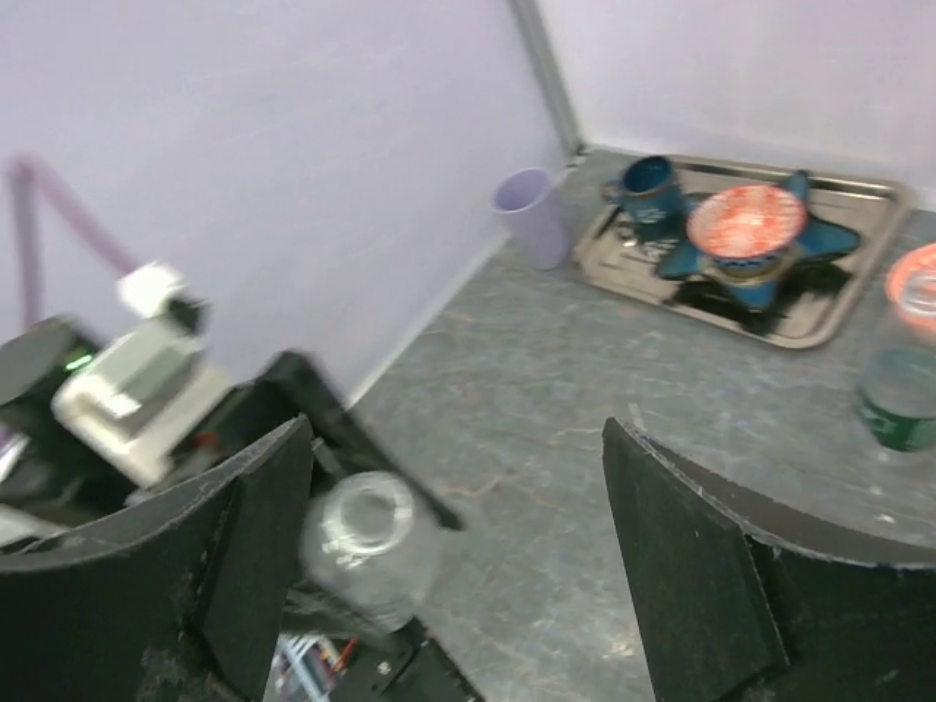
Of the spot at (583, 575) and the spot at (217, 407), the spot at (217, 407) is higher.
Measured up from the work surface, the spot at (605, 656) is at 0.0 in.
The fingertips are 18.0 in off the work surface.
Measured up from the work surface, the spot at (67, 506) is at 15.4 in.
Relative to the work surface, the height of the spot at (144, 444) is 17.2 in.
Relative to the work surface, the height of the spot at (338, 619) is 13.7 in.
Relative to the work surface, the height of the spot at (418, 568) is 14.1 in.
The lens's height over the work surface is 22.5 in.
